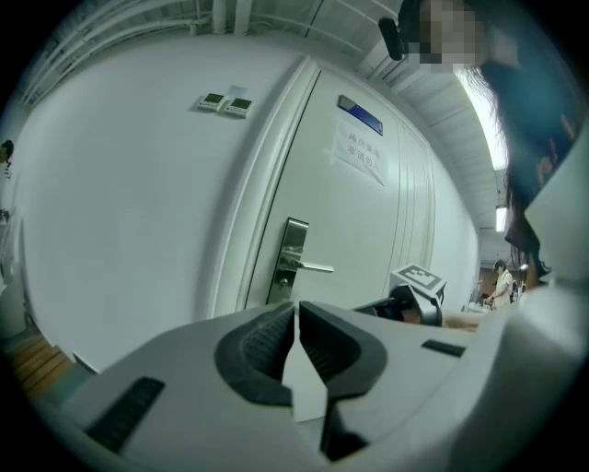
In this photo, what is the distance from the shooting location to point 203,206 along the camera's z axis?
33.5cm

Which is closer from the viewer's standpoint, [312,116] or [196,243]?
[196,243]

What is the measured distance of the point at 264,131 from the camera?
362 millimetres

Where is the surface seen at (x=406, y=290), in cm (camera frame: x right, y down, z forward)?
(11.8, 5.9, 11.9)

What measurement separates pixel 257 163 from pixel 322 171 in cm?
21.4

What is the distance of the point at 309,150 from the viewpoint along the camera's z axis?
42.5 centimetres

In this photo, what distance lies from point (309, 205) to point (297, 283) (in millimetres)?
246

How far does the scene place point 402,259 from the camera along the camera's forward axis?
0.57 metres

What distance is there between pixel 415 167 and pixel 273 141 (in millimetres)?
834

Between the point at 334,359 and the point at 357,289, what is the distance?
0.49 metres

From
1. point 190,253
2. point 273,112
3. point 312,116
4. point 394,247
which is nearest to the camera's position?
point 190,253

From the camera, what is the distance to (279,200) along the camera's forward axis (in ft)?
1.30

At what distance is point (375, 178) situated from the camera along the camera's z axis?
20.13 inches

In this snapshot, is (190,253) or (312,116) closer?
(190,253)

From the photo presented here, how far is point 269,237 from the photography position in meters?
0.39

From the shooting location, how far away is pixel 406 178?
58.7cm

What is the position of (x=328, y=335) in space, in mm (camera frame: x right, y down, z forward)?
(19, 59, 71)

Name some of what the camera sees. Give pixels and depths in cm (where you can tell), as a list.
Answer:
- lock plate [292,259]
- paper notice [361,152]: 48.9 cm
